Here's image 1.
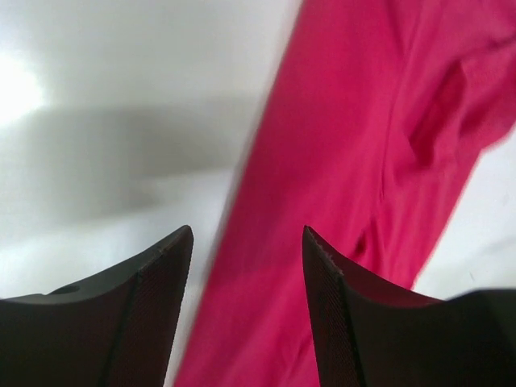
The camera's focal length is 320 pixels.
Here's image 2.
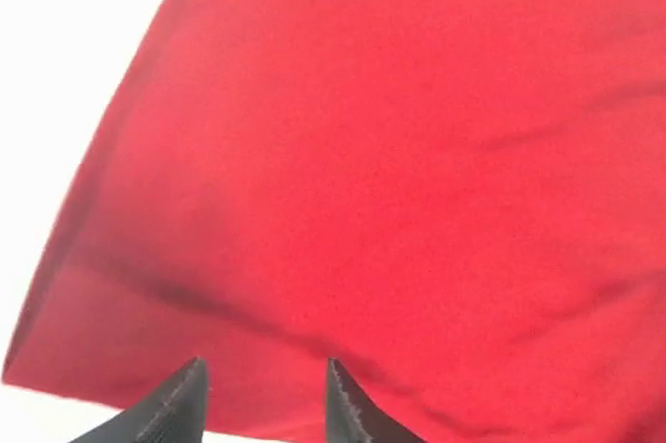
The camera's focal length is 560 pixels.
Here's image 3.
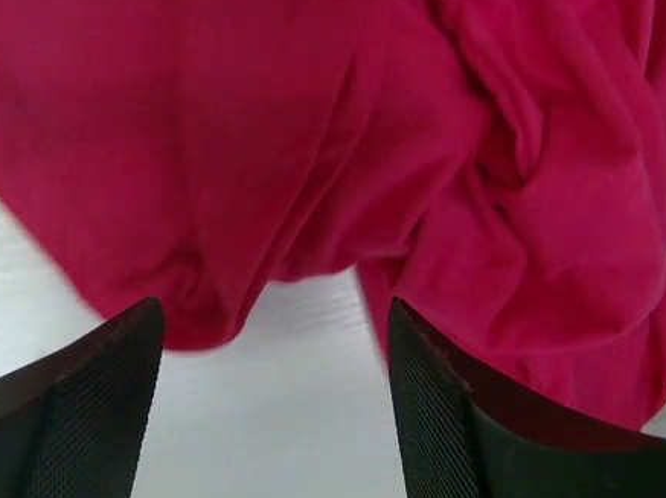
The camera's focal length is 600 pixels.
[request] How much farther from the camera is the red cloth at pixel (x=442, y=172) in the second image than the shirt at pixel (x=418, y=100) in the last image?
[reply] 101 millimeters
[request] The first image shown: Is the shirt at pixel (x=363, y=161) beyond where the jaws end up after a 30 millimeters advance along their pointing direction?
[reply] yes
